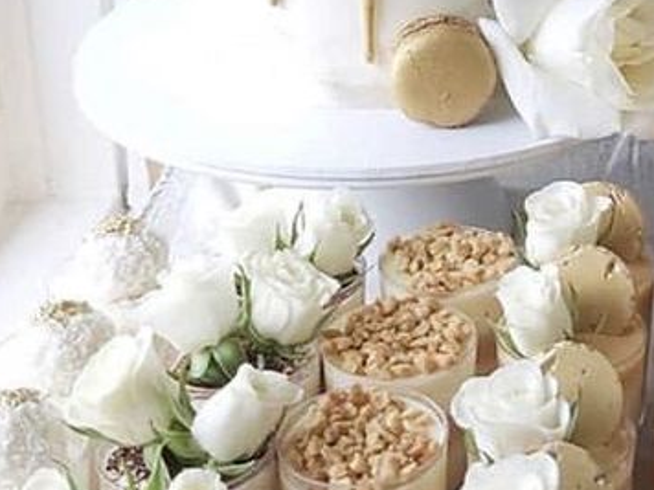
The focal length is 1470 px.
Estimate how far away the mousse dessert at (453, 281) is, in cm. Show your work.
Endpoints: (481, 227), (482, 369)
Real size ~ 8.0 cm
Size in the image = sqrt((482 - 481)**2 + (369 - 227)**2) = 142 px
Depth = focal length * real size / size in the image = 1470 * 8.0 / 142 = 82.8 cm
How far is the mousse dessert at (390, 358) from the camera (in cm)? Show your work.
Endpoints: (324, 334), (477, 362)
Real size ~ 8.0 cm
Size in the image = sqrt((477 - 324)**2 + (362 - 334)**2) = 156 px
Depth = focal length * real size / size in the image = 1470 * 8.0 / 156 = 75.4 cm
